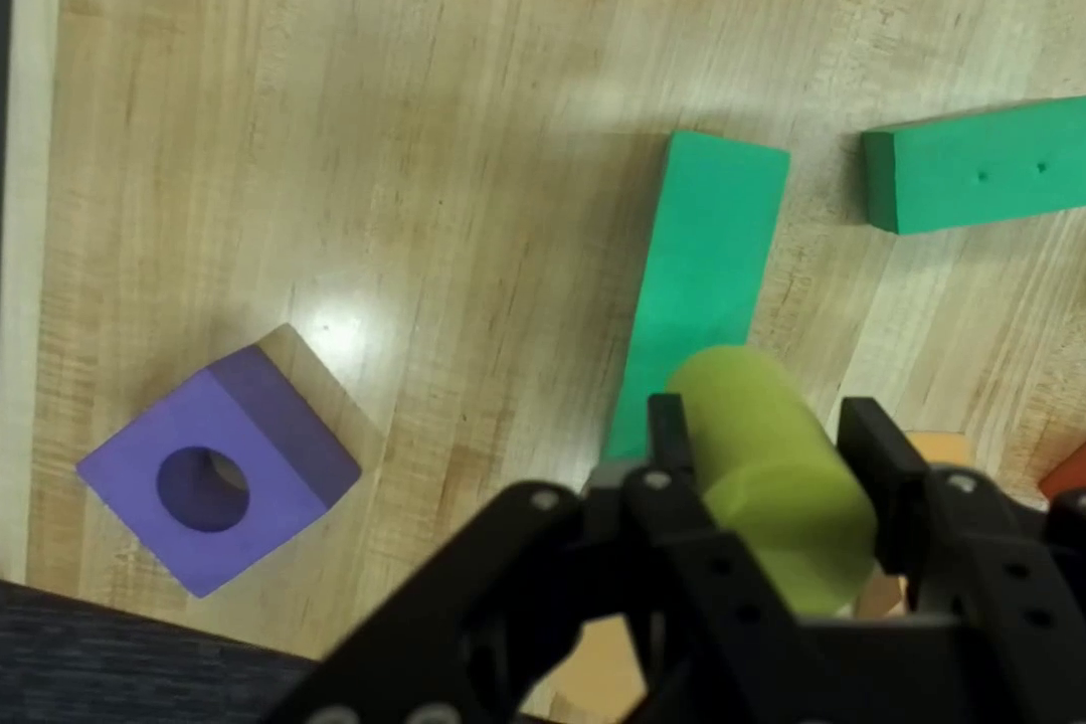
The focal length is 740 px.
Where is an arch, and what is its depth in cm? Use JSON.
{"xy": [705, 252], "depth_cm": 23.0}
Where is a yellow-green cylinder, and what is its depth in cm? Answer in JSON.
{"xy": [762, 454], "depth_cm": 14.5}
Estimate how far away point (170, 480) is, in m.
0.308
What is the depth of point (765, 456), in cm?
14.4
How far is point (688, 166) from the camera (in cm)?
22.3
